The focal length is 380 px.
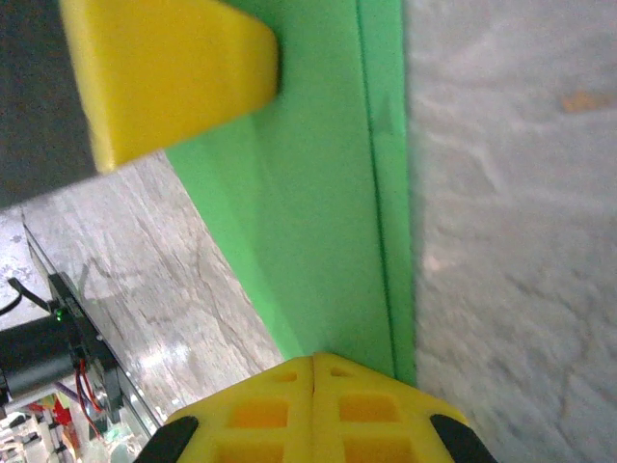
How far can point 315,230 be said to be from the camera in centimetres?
8.4

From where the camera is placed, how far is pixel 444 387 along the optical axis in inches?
2.74

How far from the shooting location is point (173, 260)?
154 mm

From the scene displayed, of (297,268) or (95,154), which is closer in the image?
(95,154)

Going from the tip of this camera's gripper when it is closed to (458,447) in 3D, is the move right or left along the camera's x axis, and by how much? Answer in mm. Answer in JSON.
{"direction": "right", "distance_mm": 21}

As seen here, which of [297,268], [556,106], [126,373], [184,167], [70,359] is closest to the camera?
[556,106]

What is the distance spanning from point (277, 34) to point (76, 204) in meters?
0.248

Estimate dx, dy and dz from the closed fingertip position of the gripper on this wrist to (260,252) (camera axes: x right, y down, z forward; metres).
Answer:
(-0.014, -0.030, 0.009)

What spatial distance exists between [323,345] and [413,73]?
0.207 ft

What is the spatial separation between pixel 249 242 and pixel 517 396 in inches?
2.83

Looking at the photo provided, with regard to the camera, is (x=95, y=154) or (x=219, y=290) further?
(x=219, y=290)

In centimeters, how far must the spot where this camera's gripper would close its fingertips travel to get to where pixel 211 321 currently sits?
6.1

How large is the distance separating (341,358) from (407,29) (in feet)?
0.224

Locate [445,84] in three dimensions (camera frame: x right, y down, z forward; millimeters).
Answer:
(21, -22, 57)

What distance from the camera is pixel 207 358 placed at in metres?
0.151

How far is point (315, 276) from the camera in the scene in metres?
0.087

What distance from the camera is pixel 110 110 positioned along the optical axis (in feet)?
0.203

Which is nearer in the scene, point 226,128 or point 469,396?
point 469,396

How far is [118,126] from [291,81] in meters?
0.035

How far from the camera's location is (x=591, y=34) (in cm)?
4.3

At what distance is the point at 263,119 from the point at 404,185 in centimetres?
3.9

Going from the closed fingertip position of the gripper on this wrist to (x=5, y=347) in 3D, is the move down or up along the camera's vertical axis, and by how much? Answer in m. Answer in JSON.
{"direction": "down", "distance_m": 0.064}

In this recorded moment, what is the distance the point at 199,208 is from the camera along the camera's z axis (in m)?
0.124

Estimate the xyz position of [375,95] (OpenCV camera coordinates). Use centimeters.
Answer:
(1.1, -2.4, 6.6)

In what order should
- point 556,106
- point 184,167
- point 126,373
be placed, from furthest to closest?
point 126,373, point 184,167, point 556,106

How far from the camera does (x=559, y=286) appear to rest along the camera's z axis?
0.052 meters

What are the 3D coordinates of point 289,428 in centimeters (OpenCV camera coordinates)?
(-0.3, 3.2, 6.0)
